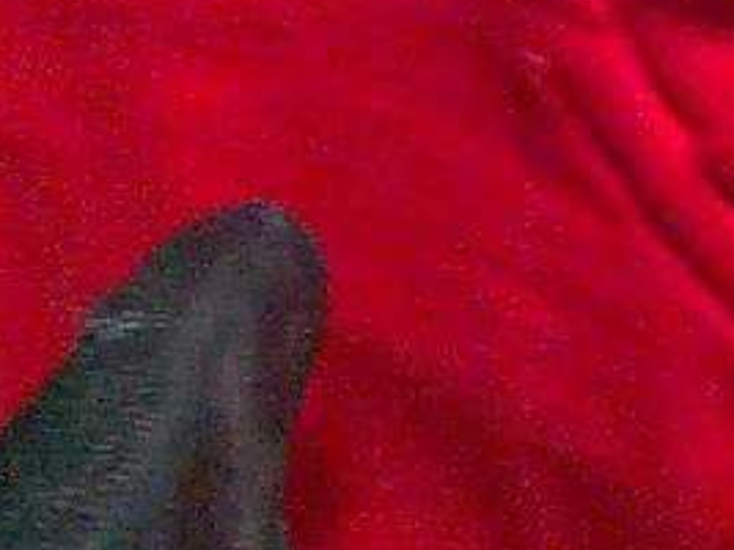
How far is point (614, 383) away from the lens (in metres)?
0.112

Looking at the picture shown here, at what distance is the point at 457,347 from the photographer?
0.386 feet

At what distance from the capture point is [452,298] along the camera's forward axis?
0.116 m

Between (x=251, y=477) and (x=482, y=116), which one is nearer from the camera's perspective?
(x=251, y=477)

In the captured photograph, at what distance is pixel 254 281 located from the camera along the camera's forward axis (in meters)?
0.089

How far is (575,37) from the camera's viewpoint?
0.104 m

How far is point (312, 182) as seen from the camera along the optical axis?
118 mm

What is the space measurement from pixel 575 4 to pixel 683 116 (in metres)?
0.015

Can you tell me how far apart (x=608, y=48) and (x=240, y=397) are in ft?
0.162

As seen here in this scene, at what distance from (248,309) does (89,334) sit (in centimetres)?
1.2

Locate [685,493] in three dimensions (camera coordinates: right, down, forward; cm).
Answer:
(3.2, 2.2, 11.1)

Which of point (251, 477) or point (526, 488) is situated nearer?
point (251, 477)

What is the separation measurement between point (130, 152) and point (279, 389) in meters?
0.045

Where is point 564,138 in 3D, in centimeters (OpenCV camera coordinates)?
(1.9, -1.3, 10.7)

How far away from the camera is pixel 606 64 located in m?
0.104

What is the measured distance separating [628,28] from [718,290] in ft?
0.088

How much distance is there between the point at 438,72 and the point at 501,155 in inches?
0.41

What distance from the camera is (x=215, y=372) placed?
0.251ft

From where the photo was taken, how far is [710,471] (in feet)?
0.360

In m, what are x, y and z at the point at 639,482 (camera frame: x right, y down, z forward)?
(0.027, 0.021, 0.113)
